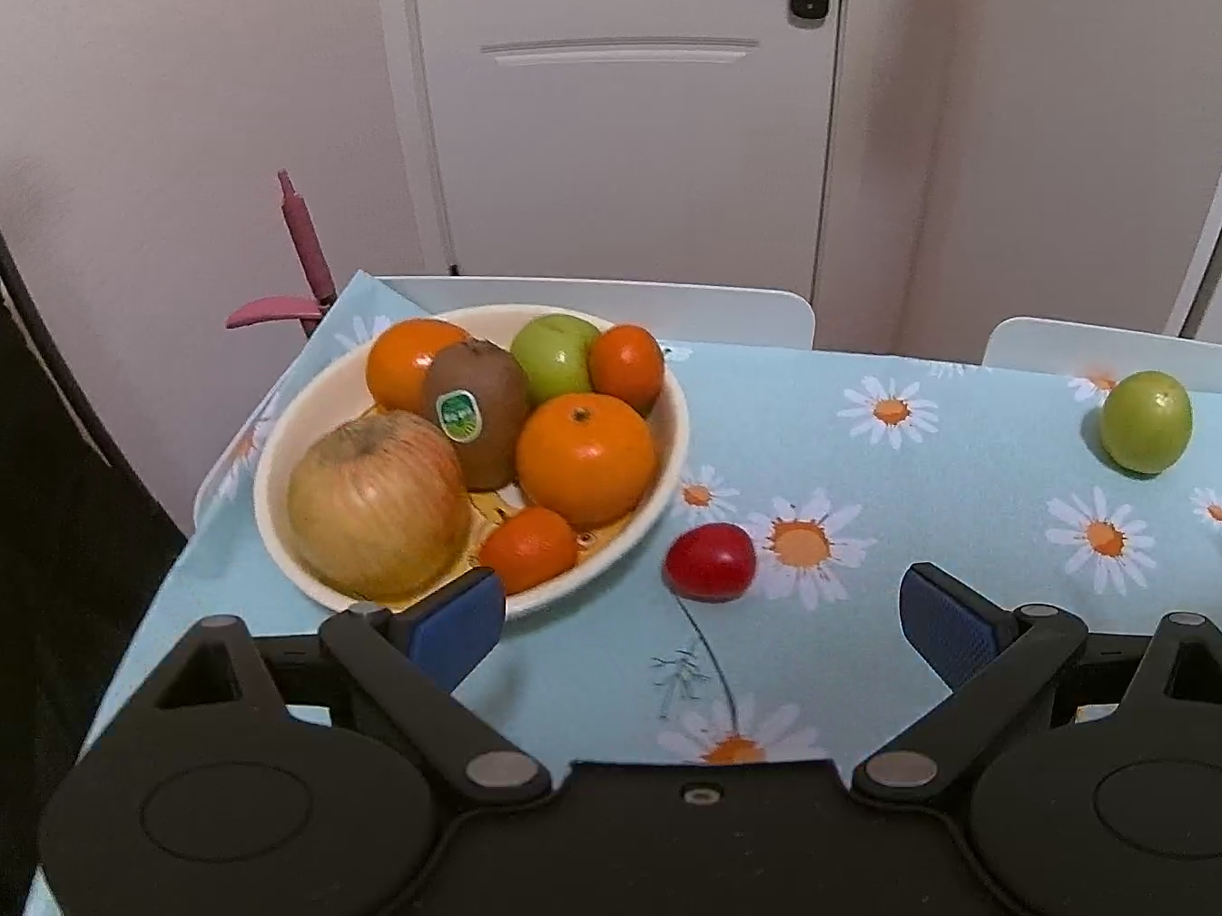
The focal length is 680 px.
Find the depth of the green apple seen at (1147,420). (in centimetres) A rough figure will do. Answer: 29 cm
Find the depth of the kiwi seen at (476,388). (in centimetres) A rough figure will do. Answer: 27 cm
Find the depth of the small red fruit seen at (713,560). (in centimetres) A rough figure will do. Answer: 25 cm
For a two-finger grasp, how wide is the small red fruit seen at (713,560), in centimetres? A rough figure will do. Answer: 3 cm
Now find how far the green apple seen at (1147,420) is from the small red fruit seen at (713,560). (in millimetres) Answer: 234 mm
